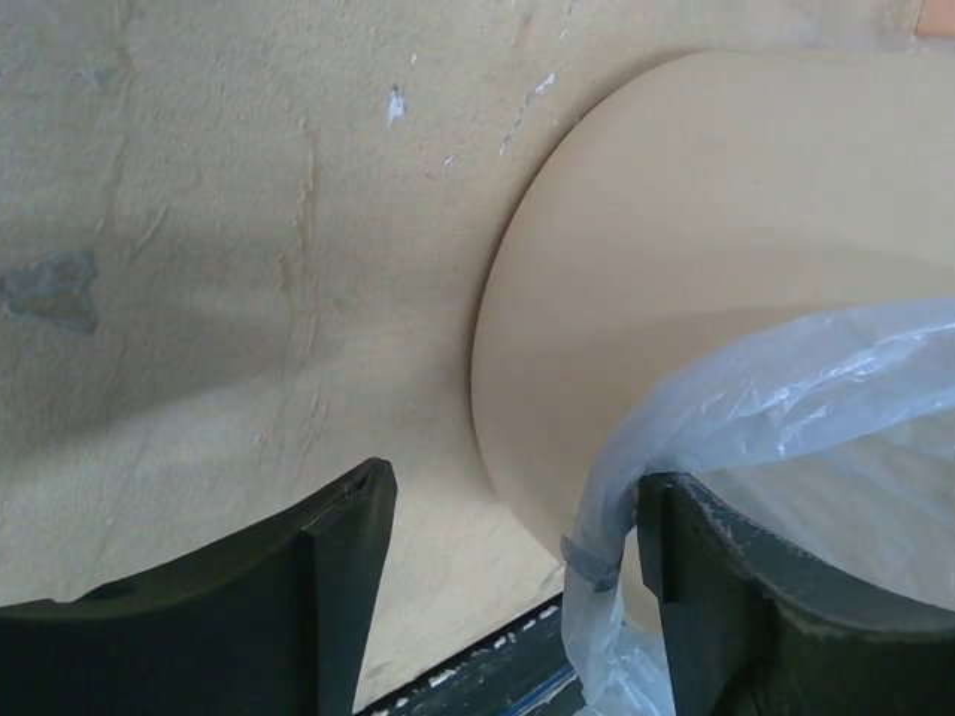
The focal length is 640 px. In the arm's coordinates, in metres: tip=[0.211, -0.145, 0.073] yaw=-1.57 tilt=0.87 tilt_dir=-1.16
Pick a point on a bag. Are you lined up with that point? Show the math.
Bag: at (940, 436)
Spot straight below the gripper: (523, 472)
Error right in the image: about 0.054 m
Error up in the image: about 0.017 m
Image right, in the arm's axes = (cos(yaw), sin(yaw)) = (cos(-1.57), sin(-1.57)) = (0.001, -1.000)
Image up, in the arm's axes = (-sin(yaw), cos(yaw)) = (1.000, 0.001)
Move = error right * image right + error up * image up = 0.054 * (0.001, -1.000) + 0.017 * (1.000, 0.001) = (0.017, -0.054) m
Goal = tip + move = (0.211, -0.145) + (0.017, -0.054) = (0.228, -0.199) m
Distance to move = sqrt(0.017^2 + (-0.054)^2) = 0.057 m
Lined up (within 0.02 m)? 0.057 >= 0.02, so no
